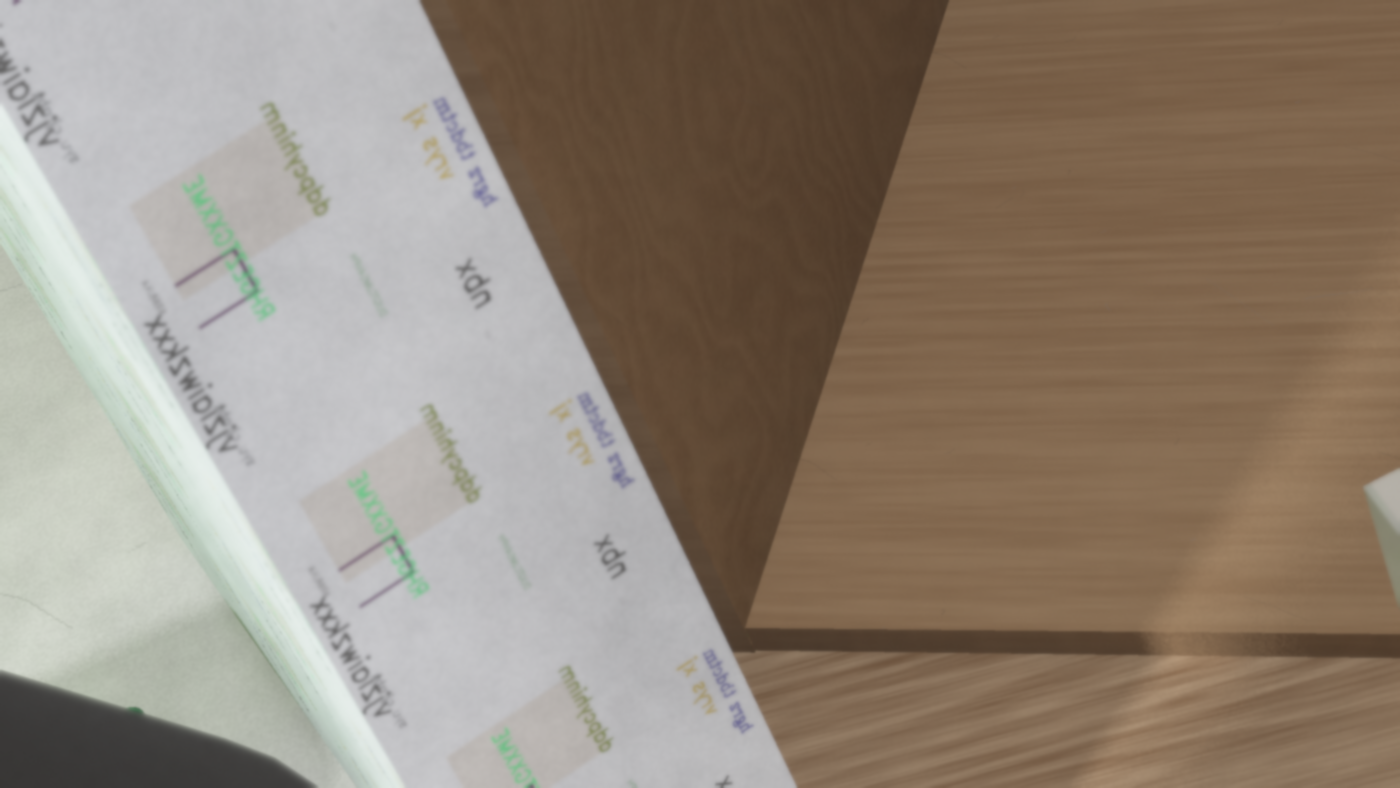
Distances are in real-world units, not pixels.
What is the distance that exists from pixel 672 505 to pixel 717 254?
0.05 meters

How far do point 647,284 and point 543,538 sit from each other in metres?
0.14

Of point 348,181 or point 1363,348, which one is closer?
point 348,181

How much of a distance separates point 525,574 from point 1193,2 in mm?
300

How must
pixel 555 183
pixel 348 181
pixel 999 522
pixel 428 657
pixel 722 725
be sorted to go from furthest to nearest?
1. pixel 999 522
2. pixel 555 183
3. pixel 722 725
4. pixel 428 657
5. pixel 348 181

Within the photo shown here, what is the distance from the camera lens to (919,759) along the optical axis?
28.13 inches

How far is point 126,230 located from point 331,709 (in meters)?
0.16

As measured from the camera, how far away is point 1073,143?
0.81 m

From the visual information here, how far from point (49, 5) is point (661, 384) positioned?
238 mm

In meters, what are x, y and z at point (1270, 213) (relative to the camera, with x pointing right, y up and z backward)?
(0.112, 0.035, -0.773)

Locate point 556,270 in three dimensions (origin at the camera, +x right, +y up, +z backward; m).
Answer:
(-0.025, 0.021, -0.676)

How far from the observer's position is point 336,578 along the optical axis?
0.56m

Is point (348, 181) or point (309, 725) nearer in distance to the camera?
point (348, 181)

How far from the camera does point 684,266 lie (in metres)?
0.72

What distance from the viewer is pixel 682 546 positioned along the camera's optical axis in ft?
2.38

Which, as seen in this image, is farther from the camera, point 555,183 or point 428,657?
point 555,183

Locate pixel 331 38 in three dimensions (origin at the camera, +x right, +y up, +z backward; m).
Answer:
(-0.047, 0.046, -0.509)

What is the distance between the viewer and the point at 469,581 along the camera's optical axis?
1.867 ft

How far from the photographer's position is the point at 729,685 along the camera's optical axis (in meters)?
0.61

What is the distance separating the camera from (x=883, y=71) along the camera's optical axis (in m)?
0.81

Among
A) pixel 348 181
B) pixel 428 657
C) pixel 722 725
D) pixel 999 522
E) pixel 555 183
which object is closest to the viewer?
pixel 348 181

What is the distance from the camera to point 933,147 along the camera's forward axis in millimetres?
817

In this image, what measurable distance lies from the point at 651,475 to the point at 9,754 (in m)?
0.33
